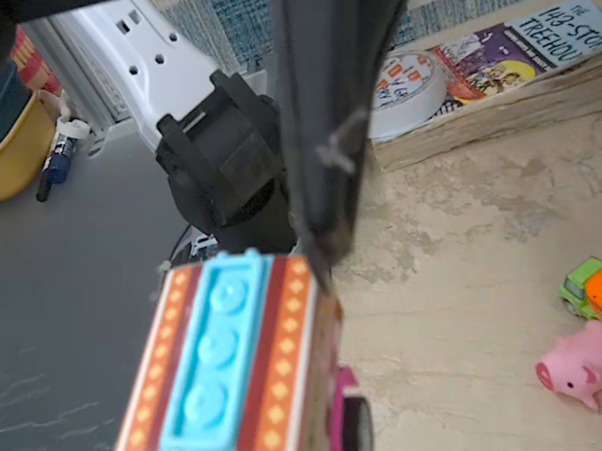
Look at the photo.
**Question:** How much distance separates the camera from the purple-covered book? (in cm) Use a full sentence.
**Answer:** The camera sees the purple-covered book at a depth of 48.3 cm.

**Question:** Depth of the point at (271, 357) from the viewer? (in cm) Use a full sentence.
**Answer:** Measured from the camera, the point at (271, 357) is 7.4 cm away.

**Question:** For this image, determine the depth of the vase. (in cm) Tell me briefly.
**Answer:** I can't see the vase here.

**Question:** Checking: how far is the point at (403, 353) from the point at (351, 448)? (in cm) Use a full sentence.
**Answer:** The direct distance between the point at (403, 353) and the point at (351, 448) works out to 31.2 cm.

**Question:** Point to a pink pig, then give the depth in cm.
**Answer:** (587, 361), 31.7 cm

